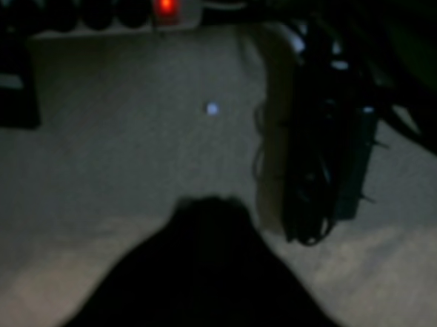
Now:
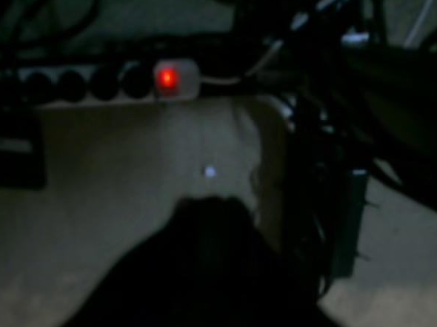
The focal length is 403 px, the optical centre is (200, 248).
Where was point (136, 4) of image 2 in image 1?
out of view
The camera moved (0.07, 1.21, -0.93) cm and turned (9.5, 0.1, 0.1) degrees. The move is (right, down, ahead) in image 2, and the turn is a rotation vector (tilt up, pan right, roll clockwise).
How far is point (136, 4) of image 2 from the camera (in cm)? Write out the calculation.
In image 1: out of view, so can't triangulate
Depth by eye ≈ 41.5 cm
